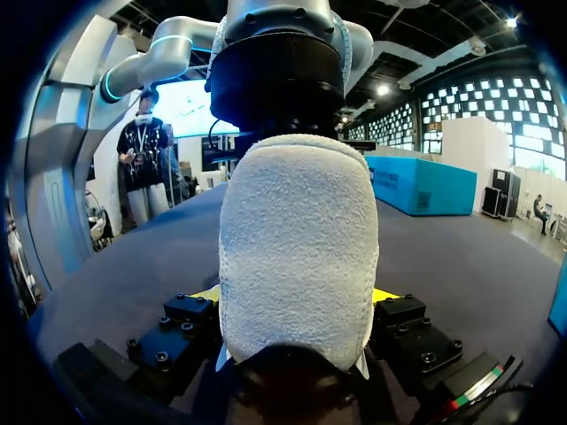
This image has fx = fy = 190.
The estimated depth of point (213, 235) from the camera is 29.0 centimeters.
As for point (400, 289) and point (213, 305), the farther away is point (400, 289).
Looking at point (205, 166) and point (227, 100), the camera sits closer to point (227, 100).
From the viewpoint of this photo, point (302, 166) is 6.0 centimeters away.
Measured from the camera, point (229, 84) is 6.7 centimeters away.
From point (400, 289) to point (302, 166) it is 17.1 centimeters.
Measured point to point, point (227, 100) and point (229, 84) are 0.8 centimeters apart.
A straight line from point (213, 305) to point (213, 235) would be 23.3 centimeters long.
